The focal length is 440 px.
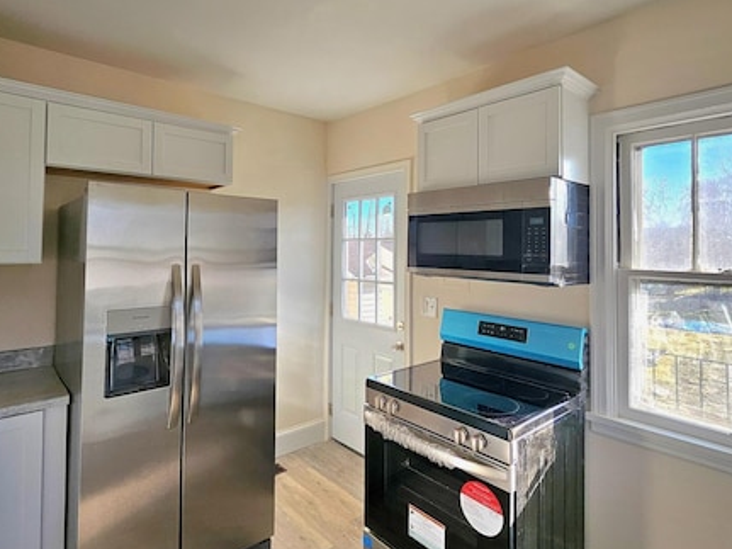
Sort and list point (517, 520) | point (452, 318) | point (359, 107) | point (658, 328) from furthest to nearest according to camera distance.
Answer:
point (359, 107)
point (452, 318)
point (658, 328)
point (517, 520)

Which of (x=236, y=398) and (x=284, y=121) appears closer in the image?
(x=236, y=398)

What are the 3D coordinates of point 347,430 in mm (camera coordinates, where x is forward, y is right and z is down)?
(3432, -140, 1170)

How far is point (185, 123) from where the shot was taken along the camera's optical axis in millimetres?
2414

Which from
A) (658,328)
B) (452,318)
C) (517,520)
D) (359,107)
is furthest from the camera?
(359,107)

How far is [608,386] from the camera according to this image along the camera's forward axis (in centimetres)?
195

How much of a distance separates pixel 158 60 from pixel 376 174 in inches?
59.2

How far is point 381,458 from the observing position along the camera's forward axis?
6.81 feet

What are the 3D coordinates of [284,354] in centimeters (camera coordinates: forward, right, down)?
(332, -61, 58)

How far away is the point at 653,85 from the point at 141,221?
87.2 inches

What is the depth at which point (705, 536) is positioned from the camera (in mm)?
1723

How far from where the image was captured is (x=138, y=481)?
1899mm

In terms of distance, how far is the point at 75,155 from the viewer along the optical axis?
209 centimetres

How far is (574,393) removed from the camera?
6.40ft

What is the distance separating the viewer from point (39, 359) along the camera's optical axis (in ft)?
7.56

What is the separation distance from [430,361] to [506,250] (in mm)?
1092

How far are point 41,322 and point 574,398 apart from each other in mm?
2626

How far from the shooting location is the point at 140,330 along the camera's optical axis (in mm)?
1866

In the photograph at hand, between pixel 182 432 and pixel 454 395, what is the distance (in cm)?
121

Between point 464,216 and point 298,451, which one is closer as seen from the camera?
point 464,216

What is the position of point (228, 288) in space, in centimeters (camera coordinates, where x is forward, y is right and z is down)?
(209, -65, 5)

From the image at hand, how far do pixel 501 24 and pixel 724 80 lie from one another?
90 cm

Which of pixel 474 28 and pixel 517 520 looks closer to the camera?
pixel 517 520
